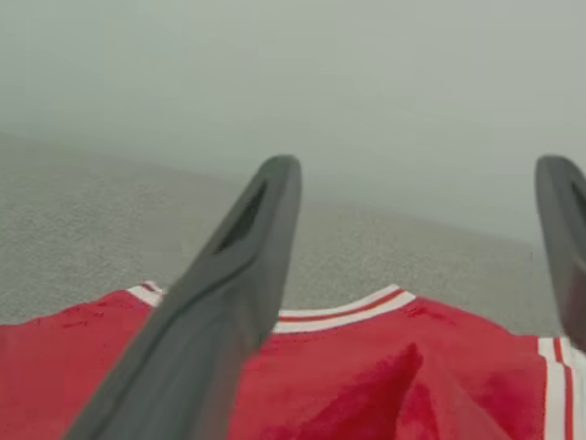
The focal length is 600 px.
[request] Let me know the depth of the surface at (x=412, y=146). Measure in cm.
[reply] 63.5 cm
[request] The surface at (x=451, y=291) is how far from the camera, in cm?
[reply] 37.4 cm
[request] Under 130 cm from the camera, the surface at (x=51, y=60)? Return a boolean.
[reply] True
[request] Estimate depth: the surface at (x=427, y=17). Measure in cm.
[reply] 55.7 cm
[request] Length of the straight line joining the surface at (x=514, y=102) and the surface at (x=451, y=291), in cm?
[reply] 27.2 cm
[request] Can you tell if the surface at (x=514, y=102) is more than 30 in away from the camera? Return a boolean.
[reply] False
